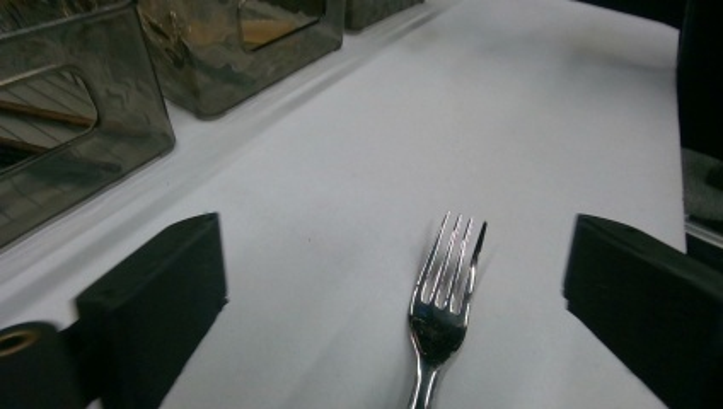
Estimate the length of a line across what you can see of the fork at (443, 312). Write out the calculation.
Real span ≈ 2.5 cm
Edges: (409, 306), (468, 317)
Span in the image = sqrt((468 - 409)^2 + (317 - 306)^2) = 60 px
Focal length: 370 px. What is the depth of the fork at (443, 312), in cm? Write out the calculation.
Depth = focal length * real span / span in the image = 370 * 2.5 / 60 = 15.4 cm
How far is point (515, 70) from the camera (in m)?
0.322
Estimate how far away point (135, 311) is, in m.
0.061
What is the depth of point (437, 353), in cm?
13.8
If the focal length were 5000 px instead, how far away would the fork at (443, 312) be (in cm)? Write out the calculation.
Depth = focal length * real span / span in the image = 5000 * 2.5 / 60 = 208.3 cm
